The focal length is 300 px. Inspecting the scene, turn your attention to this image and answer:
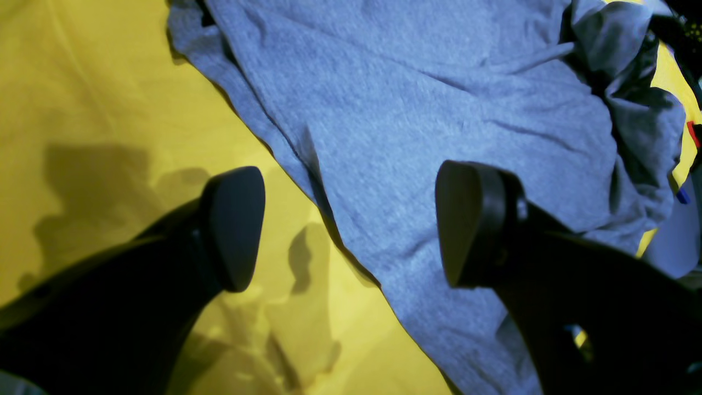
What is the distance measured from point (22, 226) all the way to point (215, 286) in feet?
0.532

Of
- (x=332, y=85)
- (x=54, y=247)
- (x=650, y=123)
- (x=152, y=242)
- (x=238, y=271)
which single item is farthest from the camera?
(x=650, y=123)

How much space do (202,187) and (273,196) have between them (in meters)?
0.045

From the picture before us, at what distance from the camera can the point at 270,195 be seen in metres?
0.208

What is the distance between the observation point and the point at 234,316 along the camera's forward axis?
190mm

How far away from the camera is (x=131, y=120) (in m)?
0.183

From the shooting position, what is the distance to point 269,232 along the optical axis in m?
0.205

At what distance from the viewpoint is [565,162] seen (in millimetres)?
337

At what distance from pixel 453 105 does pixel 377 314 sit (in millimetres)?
193

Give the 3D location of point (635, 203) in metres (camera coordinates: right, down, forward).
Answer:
(0.356, 0.003, 0.376)

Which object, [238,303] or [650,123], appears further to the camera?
[650,123]

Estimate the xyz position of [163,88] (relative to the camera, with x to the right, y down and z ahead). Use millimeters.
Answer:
(-125, -73, 192)

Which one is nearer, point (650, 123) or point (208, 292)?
point (208, 292)

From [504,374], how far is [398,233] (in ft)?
0.483

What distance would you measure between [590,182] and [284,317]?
0.376 metres

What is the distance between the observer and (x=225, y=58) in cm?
20.4

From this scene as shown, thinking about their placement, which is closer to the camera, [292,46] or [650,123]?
[292,46]

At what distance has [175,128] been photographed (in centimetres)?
19.1

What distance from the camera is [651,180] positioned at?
0.383m

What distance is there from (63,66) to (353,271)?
0.730 ft

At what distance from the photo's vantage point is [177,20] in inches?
7.73

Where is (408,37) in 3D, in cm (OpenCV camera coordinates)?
(4.6, -14.5, 26.3)

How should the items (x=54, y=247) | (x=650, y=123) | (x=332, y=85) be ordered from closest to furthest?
(x=54, y=247)
(x=332, y=85)
(x=650, y=123)
